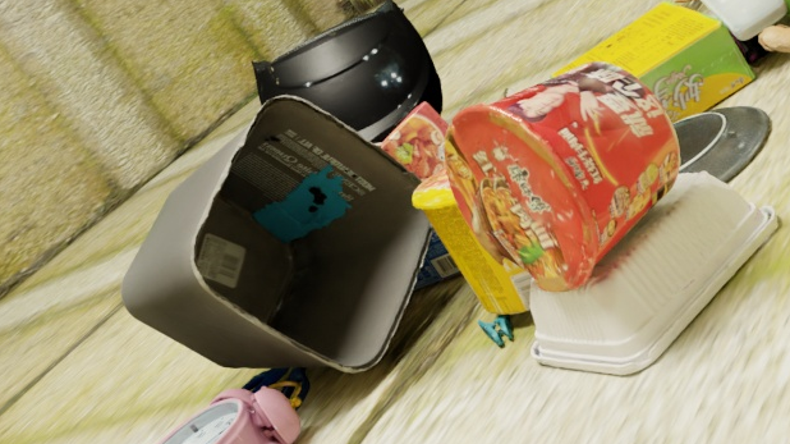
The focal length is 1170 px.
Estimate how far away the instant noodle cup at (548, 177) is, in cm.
78.8
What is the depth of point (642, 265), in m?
0.80
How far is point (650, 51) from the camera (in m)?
1.16
